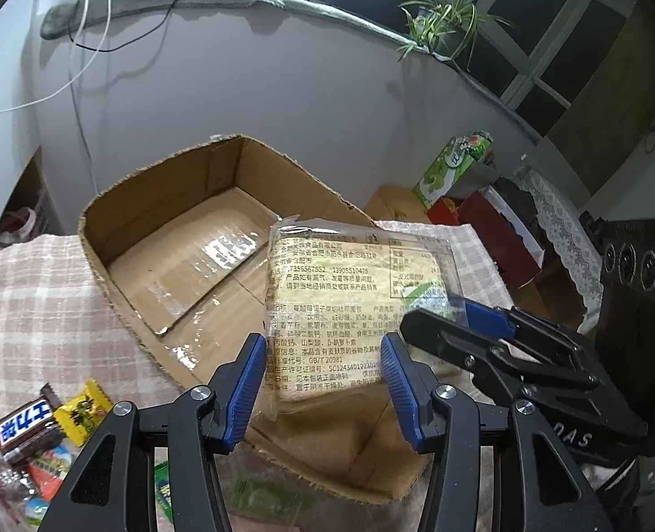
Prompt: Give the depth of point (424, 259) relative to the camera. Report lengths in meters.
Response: It's about 0.145m away.

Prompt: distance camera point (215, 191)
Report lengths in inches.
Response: Roughly 9.8in from the viewpoint.

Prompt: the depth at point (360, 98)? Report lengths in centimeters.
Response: About 55.6cm.

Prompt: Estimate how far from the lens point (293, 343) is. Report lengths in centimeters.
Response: Somewhere near 11.2cm.

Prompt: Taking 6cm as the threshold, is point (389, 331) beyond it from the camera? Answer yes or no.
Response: yes

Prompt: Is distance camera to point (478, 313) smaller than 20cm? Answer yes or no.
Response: yes

